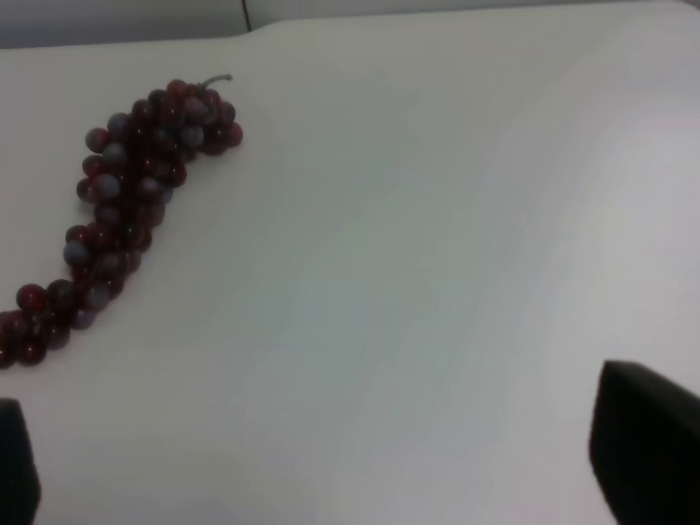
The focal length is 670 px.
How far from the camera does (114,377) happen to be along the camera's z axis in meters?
0.408

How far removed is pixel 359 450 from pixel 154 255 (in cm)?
19.7

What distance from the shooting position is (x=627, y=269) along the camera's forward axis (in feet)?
1.423

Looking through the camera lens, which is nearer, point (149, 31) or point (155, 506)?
point (155, 506)

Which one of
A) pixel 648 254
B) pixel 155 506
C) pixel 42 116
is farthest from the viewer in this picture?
pixel 42 116

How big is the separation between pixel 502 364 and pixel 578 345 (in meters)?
0.048

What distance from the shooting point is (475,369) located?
399 millimetres

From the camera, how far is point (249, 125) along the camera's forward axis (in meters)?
0.526

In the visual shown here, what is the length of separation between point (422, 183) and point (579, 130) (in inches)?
5.02

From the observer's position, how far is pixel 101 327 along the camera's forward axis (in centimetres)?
42.8

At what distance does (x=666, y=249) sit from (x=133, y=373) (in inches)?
13.65

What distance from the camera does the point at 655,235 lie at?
0.448 m

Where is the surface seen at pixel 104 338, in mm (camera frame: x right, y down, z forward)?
(-158, 39, 424)

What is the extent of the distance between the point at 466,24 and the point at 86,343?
0.403m

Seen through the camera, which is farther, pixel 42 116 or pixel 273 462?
pixel 42 116

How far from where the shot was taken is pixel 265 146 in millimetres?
512

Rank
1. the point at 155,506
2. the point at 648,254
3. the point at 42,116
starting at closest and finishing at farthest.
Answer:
the point at 155,506
the point at 648,254
the point at 42,116

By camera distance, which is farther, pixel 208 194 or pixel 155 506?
pixel 208 194

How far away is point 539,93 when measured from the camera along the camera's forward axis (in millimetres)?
530

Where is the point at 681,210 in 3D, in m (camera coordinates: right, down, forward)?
(0.220, -0.045, 0.459)

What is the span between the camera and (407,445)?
1.230 ft

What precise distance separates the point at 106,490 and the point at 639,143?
42.3 cm

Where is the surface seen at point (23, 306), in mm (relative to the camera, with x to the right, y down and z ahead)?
(-201, 18, 409)
